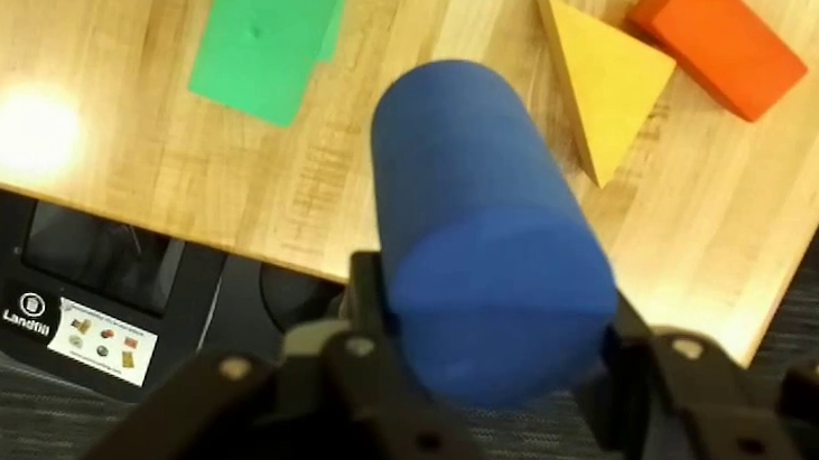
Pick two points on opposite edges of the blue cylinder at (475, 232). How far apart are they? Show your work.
True size ≈ 3.6 cm
Edge pixels: (382, 262), (576, 201)
Size in the image = √((576 − 382)² + (262 − 201)²) = 203 px
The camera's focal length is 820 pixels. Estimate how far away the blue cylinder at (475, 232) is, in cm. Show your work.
Depth = focal length × true size / size in the image = 820 × 3.6 / 203 = 14.5 cm
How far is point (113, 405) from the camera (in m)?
1.697
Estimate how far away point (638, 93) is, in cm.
41.0
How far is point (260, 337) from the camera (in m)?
1.046
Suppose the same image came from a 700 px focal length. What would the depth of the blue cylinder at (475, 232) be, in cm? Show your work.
Depth = focal length × true size / size in the image = 700 × 3.6 / 203 = 12.4 cm
